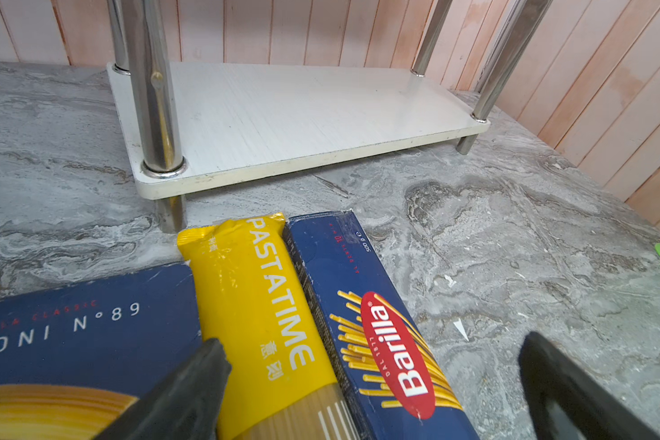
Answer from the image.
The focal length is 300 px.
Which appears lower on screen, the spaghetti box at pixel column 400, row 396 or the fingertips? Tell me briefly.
In the photo, the spaghetti box at pixel column 400, row 396 appears lower than the fingertips.

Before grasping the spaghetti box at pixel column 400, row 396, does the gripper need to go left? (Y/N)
N

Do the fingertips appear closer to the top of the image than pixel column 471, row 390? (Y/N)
Y.

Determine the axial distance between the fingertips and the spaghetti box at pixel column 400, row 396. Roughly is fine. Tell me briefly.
2 inches more.

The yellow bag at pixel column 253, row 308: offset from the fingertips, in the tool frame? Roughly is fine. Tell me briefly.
You'd move 3 inches left, 3 inches down and 4 inches forward.

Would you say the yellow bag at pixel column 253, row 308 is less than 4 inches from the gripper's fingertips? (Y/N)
N

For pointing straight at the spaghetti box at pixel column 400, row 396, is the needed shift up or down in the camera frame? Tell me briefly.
Down in the wrist-cam view.

